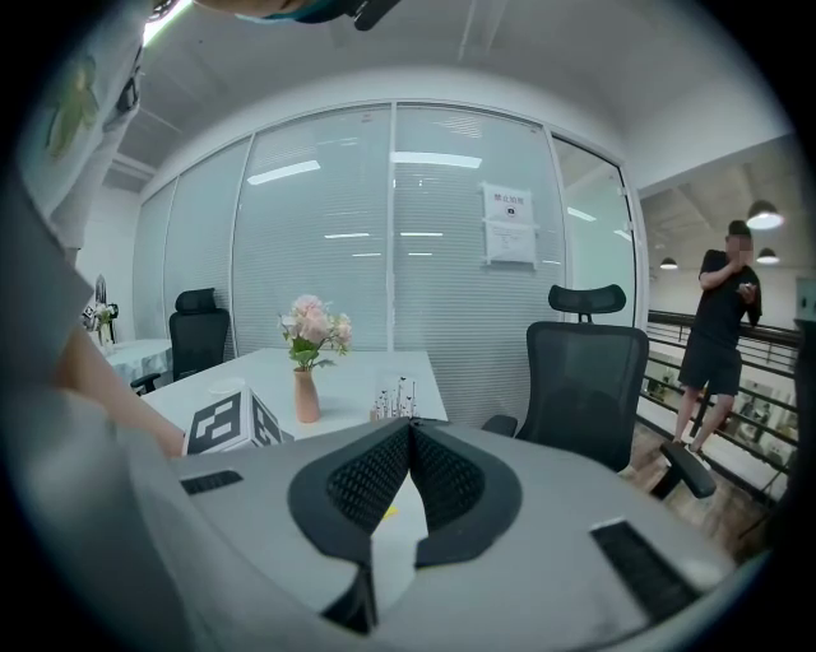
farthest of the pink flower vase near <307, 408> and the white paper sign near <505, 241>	the white paper sign
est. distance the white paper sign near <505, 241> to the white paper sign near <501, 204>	23.0 centimetres
